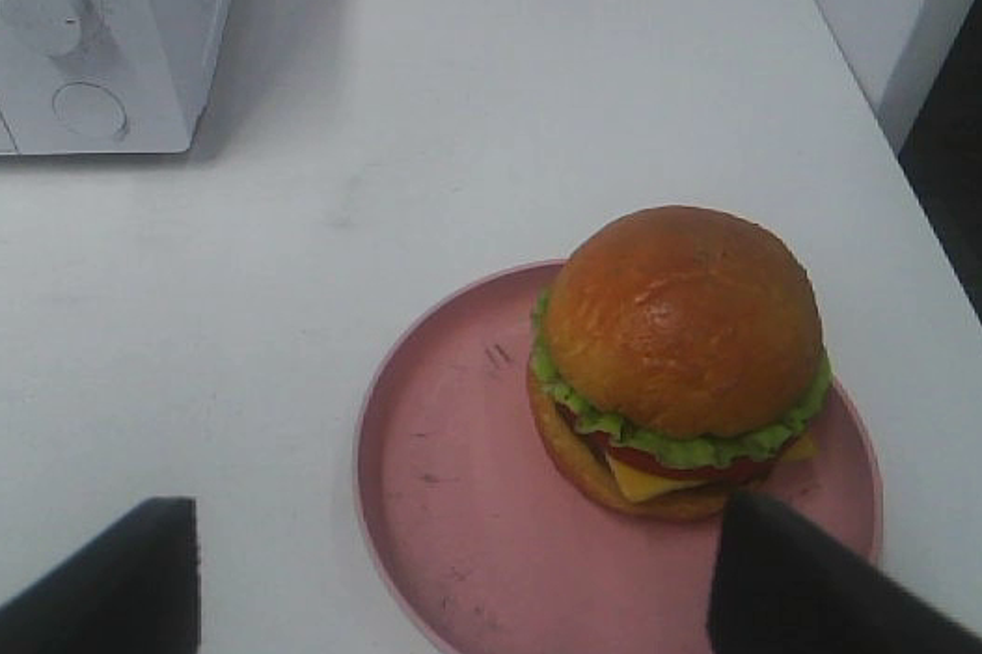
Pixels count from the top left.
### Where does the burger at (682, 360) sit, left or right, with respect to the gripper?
right

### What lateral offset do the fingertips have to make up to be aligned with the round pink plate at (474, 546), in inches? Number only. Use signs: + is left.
-0.5

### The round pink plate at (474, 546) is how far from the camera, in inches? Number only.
14.8

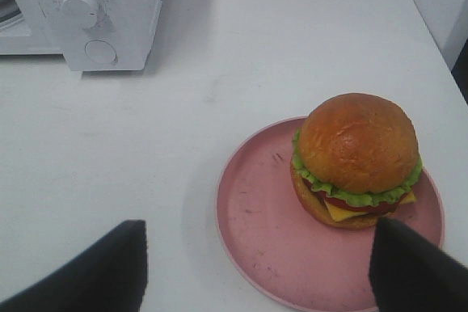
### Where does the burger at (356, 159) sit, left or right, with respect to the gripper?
right

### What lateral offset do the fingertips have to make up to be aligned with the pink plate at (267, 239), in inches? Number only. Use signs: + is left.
-0.5

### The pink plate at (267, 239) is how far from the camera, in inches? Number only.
14.8

